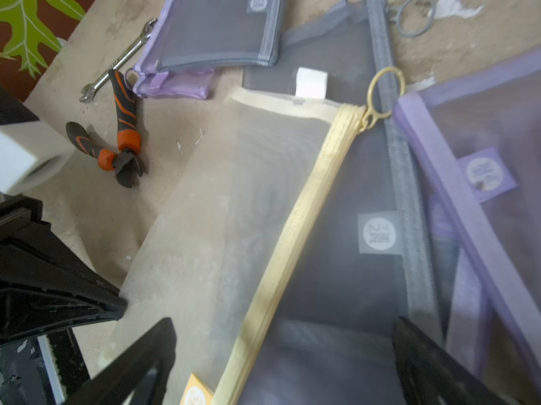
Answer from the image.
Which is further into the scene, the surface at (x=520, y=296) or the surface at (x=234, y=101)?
The surface at (x=234, y=101), by depth.

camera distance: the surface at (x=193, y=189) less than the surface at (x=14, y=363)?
Yes

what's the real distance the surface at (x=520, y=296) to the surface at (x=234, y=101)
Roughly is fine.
Somewhere around 219 millimetres.

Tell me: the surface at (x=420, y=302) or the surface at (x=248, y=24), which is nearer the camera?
Going with the surface at (x=420, y=302).

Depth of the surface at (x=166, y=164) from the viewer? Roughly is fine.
Somewhere near 228 millimetres.

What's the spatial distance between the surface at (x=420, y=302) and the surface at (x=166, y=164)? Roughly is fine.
226 millimetres or so.

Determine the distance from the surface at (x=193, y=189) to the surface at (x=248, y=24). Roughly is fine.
About 141 millimetres, straight-line.

